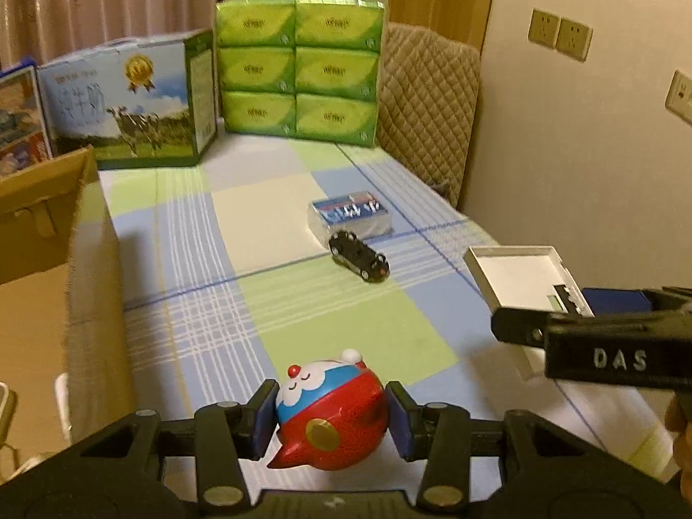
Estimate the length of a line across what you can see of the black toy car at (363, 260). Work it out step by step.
Real span ≈ 6.9 cm
Opposite edges: (331, 237), (386, 277)
Span in the image = √((386 - 331)² + (277 - 237)²) = 68 px
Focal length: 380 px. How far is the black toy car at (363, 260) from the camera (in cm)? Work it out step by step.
Distance = focal length × real span / span in the image = 380 × 6.9 / 68 = 38.6 cm
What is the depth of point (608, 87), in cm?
54.4
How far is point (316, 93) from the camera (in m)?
0.536
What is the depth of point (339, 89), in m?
0.526
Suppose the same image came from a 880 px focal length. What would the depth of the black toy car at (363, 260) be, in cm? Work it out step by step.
Distance = focal length × real span / span in the image = 880 × 6.9 / 68 = 89.3 cm
